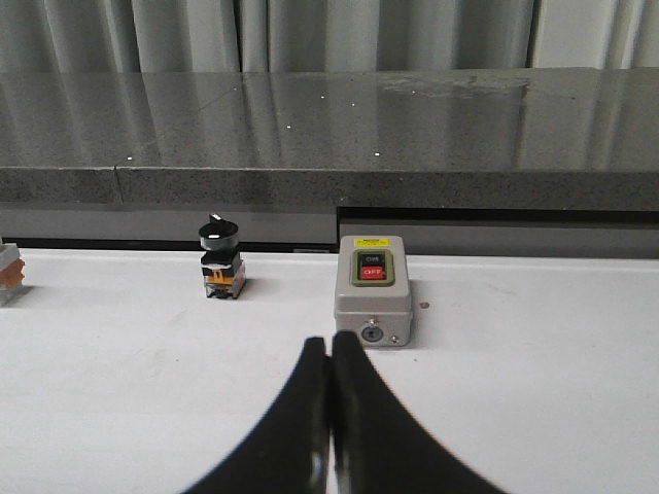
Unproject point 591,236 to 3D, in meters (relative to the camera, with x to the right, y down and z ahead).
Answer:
(0.262, 0.001, 0.506)

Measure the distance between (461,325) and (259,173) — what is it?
23.6 centimetres

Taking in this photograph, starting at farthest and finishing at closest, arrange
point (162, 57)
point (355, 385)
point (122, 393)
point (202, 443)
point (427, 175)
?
point (162, 57) > point (427, 175) > point (122, 393) > point (202, 443) > point (355, 385)

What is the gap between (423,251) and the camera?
0.533 m

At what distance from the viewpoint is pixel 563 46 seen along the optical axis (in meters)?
1.009

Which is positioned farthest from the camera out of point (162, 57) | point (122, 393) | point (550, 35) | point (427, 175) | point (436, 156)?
point (162, 57)

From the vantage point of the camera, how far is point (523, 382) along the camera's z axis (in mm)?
358

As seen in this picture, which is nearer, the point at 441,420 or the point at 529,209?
the point at 441,420

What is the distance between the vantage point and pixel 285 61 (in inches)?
42.44

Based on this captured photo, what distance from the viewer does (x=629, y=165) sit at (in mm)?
475

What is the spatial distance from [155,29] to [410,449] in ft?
3.827

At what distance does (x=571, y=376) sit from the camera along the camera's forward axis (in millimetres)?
363

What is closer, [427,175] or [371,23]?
[427,175]

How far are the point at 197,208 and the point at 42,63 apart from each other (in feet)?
2.944

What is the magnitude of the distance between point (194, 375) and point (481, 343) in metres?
0.220

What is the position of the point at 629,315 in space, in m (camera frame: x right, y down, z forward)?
(0.253, 0.067, 0.427)

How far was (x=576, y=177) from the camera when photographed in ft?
1.528

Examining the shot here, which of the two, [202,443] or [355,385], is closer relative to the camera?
[355,385]

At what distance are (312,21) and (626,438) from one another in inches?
38.53

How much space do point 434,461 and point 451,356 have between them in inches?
13.19

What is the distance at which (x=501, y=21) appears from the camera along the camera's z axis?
3.387ft

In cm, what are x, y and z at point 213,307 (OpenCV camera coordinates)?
(-10.0, 6.4, 45.3)

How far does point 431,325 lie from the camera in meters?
0.420
